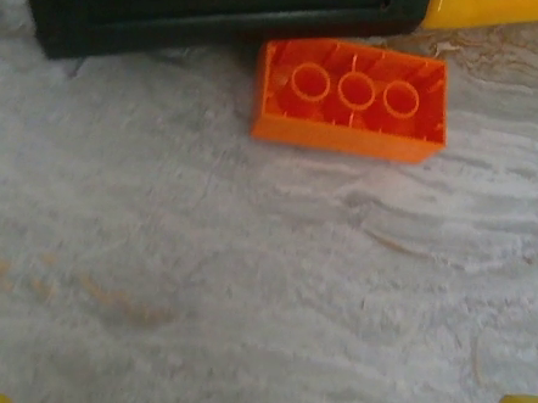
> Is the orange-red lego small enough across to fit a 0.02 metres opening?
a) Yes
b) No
b) No
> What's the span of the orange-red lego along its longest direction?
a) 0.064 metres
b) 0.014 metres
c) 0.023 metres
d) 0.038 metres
a) 0.064 metres
